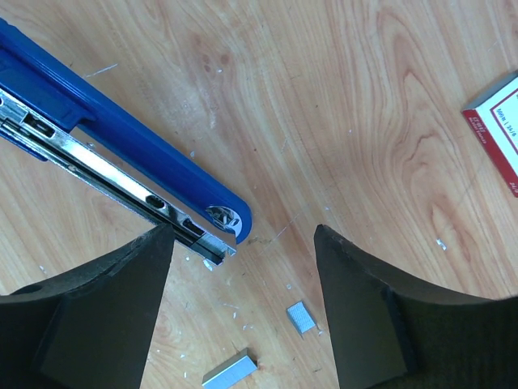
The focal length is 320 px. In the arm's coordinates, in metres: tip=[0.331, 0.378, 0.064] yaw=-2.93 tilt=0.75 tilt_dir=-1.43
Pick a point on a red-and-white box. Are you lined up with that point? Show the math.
Red-and-white box: pixel (498, 129)
Where the gripper would land if lowered vertically: (241, 220)
Error right in the picture ~ 0.150 m
Error up in the picture ~ 0.053 m
Picture right, in the arm's axes = (cos(yaw), sin(yaw)) = (cos(-2.93), sin(-2.93)) = (-0.978, -0.210)
Picture up, in the arm's axes = (-sin(yaw), cos(yaw)) = (0.210, -0.978)
Move = error right * picture right + error up * picture up = 0.150 * (-0.978, -0.210) + 0.053 * (0.210, -0.978) = (-0.136, -0.083) m
New position = tip + move = (0.331, 0.378) + (-0.136, -0.083) = (0.195, 0.295) m
Length of the move = sqrt((-0.136)**2 + (-0.083)**2) = 0.159 m
Lined up (within 0.02 m)? 0.159 >= 0.02, so no
